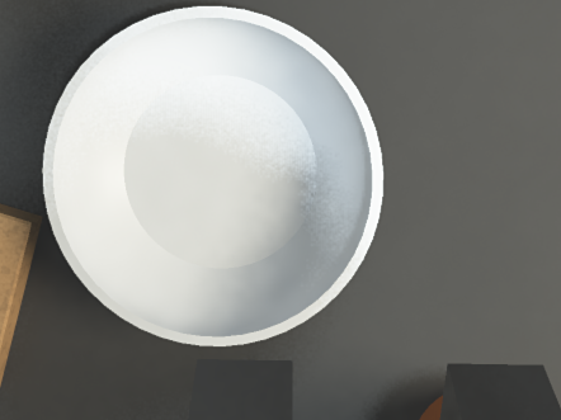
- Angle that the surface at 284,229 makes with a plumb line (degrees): 90
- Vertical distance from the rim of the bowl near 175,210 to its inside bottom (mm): 22
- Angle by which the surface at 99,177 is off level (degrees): 41
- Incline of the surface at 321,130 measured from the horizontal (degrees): 37
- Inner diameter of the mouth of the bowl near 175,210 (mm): 91
